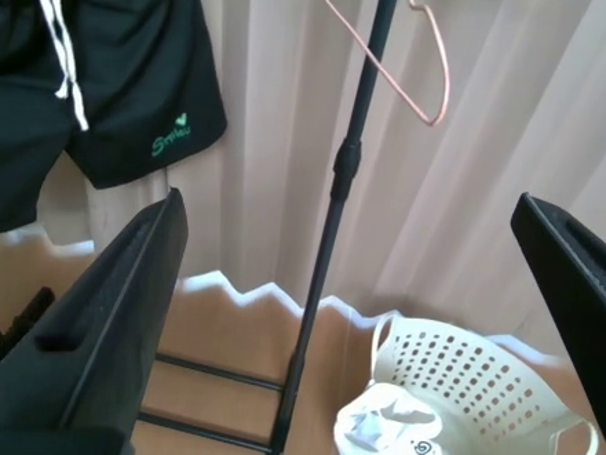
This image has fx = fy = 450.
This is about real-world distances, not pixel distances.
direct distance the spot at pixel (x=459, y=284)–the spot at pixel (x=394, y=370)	33.3 cm.
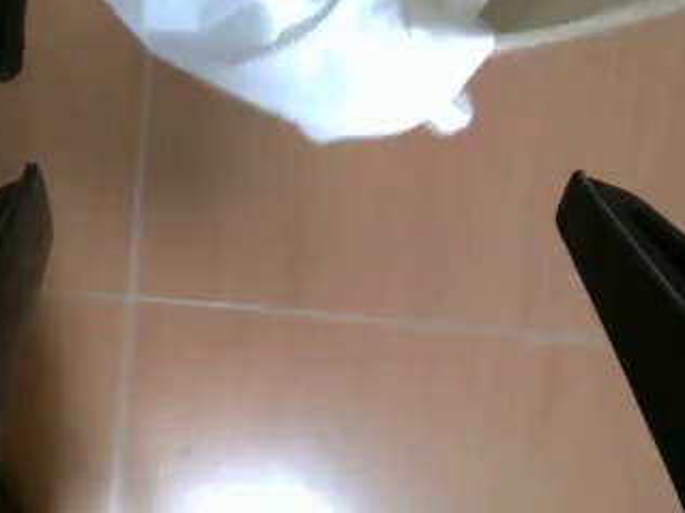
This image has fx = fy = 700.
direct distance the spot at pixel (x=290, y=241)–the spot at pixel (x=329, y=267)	4.4 cm.
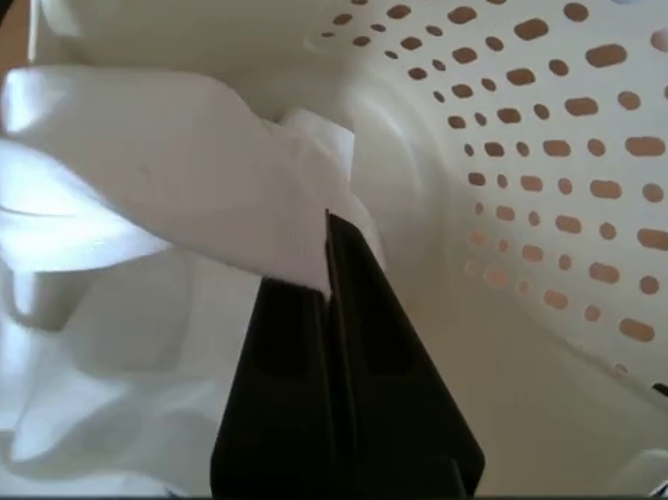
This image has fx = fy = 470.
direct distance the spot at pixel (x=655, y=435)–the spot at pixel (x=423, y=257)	24.9 cm.
